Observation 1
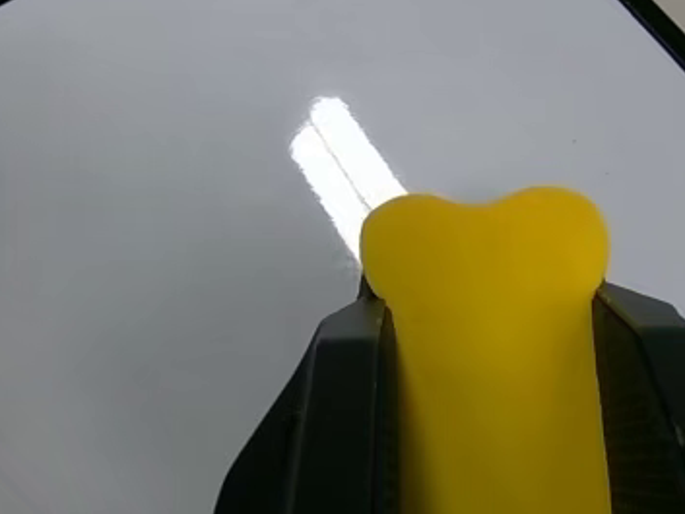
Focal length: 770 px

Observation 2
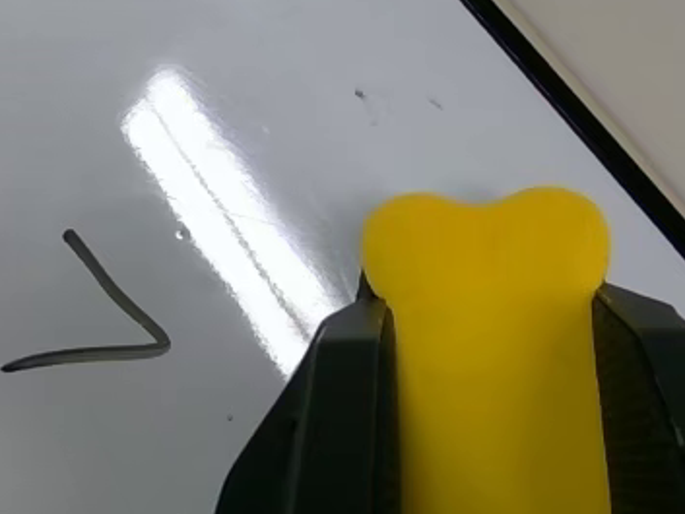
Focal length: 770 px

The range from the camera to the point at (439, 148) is 0.122 meters.
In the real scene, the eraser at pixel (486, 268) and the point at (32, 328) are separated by 0.070 meters, point to point.
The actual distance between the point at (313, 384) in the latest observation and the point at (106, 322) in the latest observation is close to 0.057 meters.
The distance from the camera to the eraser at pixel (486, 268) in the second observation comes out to 0.096 meters.
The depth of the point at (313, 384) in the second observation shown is 0.074 meters.
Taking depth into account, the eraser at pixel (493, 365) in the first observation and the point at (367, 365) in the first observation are 0.018 meters apart.
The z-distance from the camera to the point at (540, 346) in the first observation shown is 0.090 meters.
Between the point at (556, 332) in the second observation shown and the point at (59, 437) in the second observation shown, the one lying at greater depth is the point at (59, 437) in the second observation shown.
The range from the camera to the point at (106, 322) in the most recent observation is 0.120 meters.
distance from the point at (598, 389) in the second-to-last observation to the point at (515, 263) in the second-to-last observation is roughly 0.019 meters
